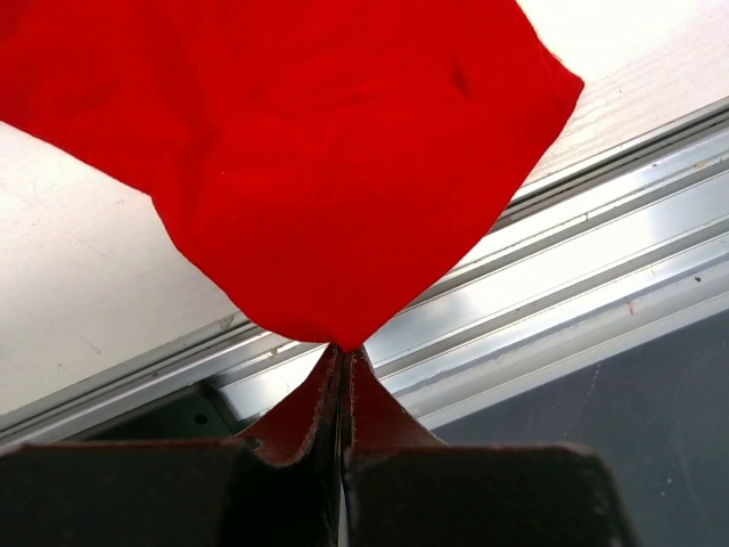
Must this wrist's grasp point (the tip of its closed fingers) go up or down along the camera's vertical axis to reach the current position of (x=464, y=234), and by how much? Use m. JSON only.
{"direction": "up", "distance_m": 0.043}

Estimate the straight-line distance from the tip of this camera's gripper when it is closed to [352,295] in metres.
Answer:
0.06

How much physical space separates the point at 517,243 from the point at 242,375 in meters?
0.15

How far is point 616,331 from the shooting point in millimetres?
222

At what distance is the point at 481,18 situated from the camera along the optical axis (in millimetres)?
174

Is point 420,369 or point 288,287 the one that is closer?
point 288,287

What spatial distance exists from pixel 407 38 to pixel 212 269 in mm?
126

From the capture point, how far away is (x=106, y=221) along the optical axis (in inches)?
7.65

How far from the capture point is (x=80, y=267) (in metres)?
0.20

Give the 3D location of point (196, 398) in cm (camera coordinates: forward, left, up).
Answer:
(22.1, 8.8, -6.1)

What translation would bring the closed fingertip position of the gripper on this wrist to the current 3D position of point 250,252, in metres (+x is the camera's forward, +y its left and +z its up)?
(0.047, 0.045, 0.035)

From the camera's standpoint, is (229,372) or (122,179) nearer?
(122,179)

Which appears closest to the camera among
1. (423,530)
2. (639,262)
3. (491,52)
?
(423,530)

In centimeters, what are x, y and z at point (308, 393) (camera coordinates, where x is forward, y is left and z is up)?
(10.1, 1.4, -2.6)

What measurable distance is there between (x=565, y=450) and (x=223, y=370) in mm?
211

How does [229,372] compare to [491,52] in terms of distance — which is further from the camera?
[229,372]

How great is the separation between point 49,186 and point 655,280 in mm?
281

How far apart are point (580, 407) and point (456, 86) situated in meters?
0.17

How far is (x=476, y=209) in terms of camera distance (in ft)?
0.64

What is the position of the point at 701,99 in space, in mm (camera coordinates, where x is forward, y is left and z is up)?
(192, -144, 78)

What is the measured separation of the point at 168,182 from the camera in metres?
0.19

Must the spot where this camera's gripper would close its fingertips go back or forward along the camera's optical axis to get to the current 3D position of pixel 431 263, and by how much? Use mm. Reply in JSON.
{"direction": "forward", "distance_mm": 52}

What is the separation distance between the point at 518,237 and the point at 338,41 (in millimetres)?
115

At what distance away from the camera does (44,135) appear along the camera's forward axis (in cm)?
17.9

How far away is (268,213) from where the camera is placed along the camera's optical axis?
0.19 metres

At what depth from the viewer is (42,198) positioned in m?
0.19

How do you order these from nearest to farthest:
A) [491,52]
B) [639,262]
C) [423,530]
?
[423,530]
[491,52]
[639,262]
